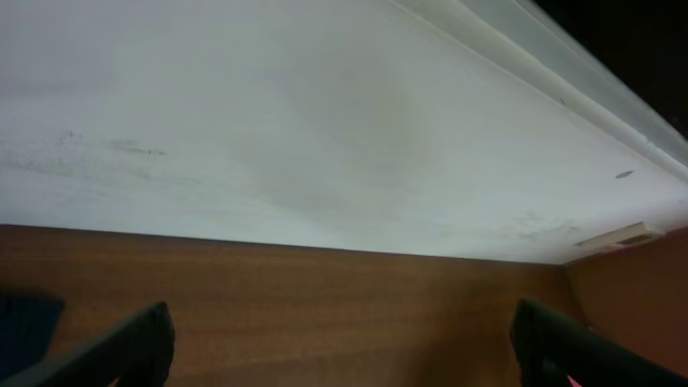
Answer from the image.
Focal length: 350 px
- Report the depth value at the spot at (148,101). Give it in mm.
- Looks like 222 millimetres.
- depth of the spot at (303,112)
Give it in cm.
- Looks like 25 centimetres.
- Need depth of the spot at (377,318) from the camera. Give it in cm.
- About 54 centimetres from the camera.
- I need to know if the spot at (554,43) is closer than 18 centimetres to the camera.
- nope
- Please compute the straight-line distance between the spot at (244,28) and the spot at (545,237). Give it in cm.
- Straight line: 68 centimetres.
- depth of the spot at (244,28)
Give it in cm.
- Maybe 19 centimetres.
